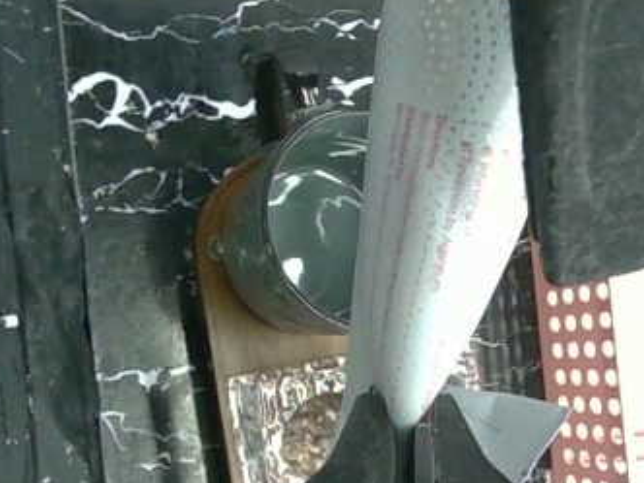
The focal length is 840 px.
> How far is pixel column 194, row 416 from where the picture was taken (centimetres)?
41.2 centimetres.
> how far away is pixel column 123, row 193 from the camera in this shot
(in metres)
0.416 metres.
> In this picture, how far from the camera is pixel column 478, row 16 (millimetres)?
108 millimetres.
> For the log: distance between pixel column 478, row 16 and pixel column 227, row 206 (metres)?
0.288 metres.
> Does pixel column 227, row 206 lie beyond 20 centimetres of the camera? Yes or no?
Yes.
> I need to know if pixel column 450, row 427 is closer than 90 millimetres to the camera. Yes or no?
No.
